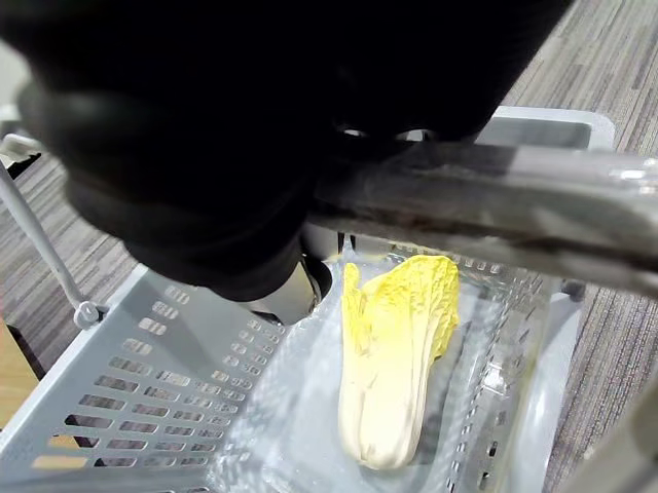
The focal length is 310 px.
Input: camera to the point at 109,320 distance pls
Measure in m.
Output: 0.222 m, roughly.
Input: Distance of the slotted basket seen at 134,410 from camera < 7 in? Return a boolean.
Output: False
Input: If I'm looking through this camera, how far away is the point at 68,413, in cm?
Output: I'd say 21.0 cm.
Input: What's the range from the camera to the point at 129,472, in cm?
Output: 25.7 cm or so.
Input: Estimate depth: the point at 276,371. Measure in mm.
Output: The camera is 360 mm from the point at 276,371.
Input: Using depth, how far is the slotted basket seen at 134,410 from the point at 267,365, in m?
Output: Somewhere around 0.144 m.
